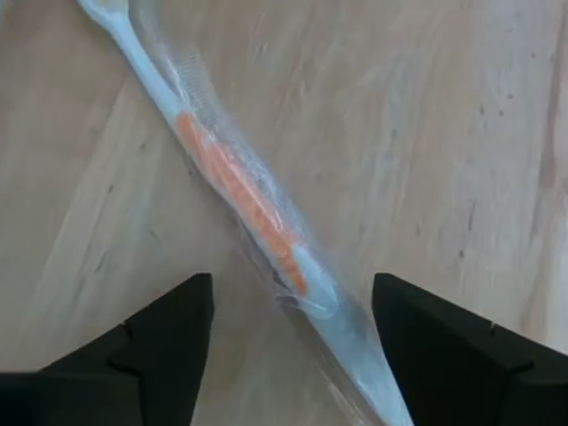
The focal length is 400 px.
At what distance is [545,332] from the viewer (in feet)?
0.37

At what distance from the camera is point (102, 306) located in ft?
0.29

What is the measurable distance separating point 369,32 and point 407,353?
0.09 m

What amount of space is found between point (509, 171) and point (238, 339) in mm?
89

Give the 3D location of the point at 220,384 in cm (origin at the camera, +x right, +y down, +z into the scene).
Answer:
(-1.5, 3.9, 9.0)

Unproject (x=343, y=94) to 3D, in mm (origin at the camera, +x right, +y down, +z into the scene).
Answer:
(16, -32, 109)

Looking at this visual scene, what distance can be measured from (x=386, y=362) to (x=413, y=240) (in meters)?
0.03

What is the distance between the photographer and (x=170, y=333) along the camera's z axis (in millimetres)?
71

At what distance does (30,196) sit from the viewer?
0.09 metres

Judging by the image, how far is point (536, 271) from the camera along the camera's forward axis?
0.380 ft

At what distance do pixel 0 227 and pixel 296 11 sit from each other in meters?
0.09

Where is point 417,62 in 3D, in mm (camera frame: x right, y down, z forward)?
(38, -43, 117)

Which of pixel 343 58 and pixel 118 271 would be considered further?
pixel 343 58

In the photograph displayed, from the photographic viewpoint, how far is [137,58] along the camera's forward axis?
9.6 cm

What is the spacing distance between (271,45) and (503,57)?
71 mm

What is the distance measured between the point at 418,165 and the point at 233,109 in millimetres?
52

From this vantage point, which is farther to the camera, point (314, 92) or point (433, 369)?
point (314, 92)

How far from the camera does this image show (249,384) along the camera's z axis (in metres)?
0.09

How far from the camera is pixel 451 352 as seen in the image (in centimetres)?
7.3

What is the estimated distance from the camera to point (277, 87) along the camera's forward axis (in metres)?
0.10
